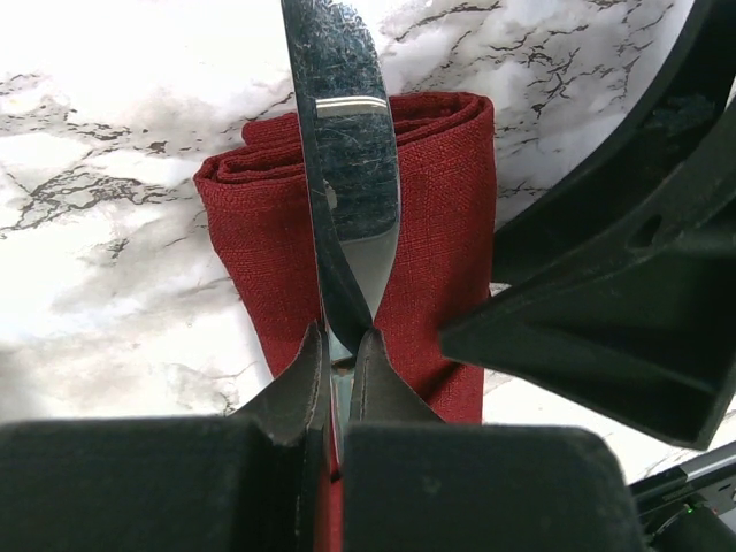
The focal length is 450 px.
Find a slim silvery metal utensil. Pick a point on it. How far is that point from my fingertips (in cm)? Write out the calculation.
Where the fingertips would meet: pixel (351, 338), depth ≈ 14.9 cm
Slim silvery metal utensil: pixel (346, 123), depth ≈ 10.5 cm
Forward = object depth - fingertip depth = 10.5 - 14.9 = -4.4 cm
Right of the fingertips ≈ 0.1 cm
Down from the fingertips ≈ -5.6 cm
Total distance = sqrt(forward^2 + right^2 + down^2) = sqrt((-4.4)^2 + 0.1^2 + (-5.6)^2) = 7.1 cm
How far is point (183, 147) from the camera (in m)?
0.137
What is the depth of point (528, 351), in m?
0.143
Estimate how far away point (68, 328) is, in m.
0.152
